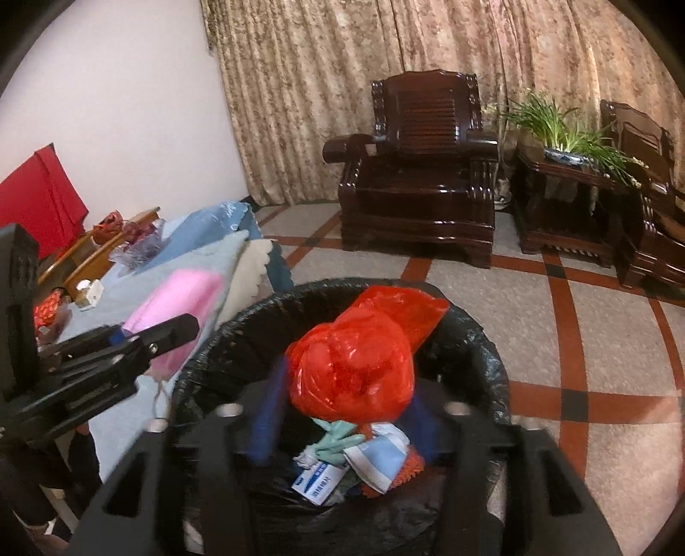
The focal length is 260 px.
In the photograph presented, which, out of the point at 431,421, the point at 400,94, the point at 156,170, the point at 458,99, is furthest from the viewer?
the point at 156,170

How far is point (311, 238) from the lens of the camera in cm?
170.5

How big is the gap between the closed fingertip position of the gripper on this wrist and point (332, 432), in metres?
0.294

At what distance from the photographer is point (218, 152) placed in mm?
2085

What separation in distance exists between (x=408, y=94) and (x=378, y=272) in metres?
1.201

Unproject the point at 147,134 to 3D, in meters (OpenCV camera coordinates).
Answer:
(-1.560, -1.256, 1.380)

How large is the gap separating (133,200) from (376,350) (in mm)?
2216

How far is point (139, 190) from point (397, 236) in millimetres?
1927

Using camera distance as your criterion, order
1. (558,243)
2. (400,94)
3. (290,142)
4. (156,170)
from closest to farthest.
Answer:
(558,243)
(400,94)
(156,170)
(290,142)

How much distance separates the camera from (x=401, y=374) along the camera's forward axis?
0.101m

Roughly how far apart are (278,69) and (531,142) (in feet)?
6.629

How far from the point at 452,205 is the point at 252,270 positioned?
2.962 feet

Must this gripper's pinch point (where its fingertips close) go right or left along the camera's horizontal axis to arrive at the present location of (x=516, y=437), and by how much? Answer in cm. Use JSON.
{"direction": "right", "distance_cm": 5.9}

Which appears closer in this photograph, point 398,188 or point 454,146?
point 398,188

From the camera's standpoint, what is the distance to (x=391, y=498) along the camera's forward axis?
0.263 metres

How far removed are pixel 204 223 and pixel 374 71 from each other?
5.105ft

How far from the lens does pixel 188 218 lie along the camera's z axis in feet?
3.292

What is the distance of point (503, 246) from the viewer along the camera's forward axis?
1214 mm

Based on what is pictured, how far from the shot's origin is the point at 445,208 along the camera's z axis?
1.058 meters

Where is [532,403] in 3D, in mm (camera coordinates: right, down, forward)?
(562, 332, 577)

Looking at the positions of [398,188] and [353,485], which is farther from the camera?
[398,188]

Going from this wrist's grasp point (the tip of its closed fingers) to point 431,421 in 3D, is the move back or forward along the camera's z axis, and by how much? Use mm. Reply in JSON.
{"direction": "back", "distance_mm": 49}

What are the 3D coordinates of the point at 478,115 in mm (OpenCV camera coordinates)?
(792, -1026, 1124)

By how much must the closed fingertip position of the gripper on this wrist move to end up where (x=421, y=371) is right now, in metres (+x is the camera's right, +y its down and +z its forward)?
(0.088, 0.054, 0.150)

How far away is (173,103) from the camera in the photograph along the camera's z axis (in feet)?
4.829

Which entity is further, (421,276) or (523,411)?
(421,276)

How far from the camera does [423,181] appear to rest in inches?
46.65
